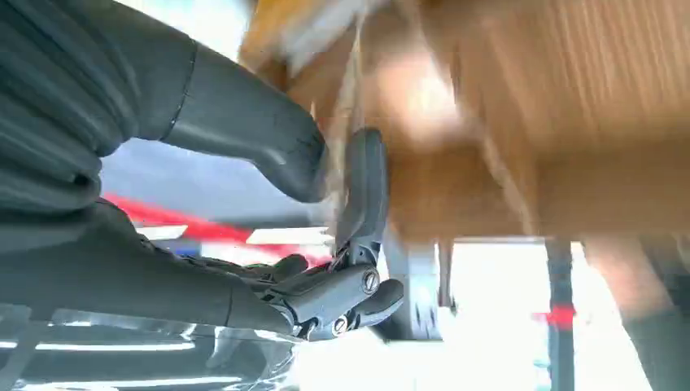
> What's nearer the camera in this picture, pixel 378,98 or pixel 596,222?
Pixel 596,222 sits closer.
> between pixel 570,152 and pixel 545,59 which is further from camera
Pixel 570,152 is the farther one.
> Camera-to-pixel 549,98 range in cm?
Somewhere near 20.7 centimetres.
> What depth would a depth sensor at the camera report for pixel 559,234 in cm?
That's 21.2 centimetres.
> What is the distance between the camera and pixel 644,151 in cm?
Depth: 20.4 centimetres.
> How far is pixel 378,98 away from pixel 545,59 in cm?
Best guess: 10.3 centimetres.
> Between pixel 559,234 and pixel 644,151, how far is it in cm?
roughly 6.7 centimetres
